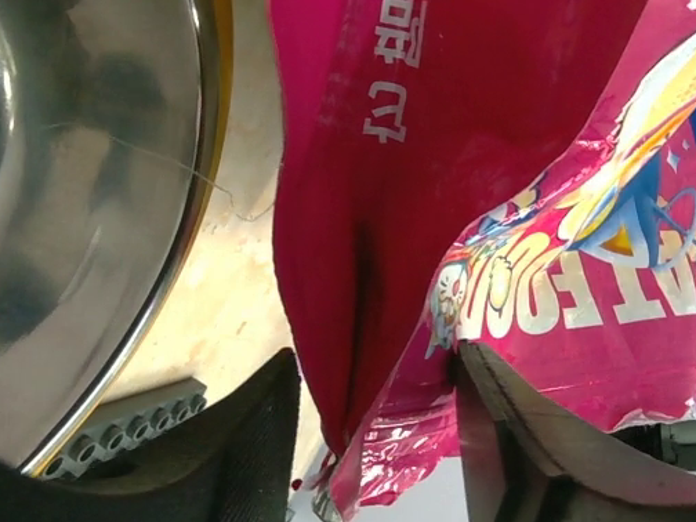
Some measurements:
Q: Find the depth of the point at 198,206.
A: approximately 144 mm
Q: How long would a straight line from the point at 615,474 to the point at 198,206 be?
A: approximately 108 mm
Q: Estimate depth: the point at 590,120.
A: approximately 120 mm
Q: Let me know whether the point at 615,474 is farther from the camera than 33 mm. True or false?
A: true
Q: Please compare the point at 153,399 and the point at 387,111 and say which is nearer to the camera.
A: the point at 387,111
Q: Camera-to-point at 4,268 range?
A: approximately 138 mm
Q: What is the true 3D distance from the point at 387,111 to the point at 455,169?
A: approximately 22 mm
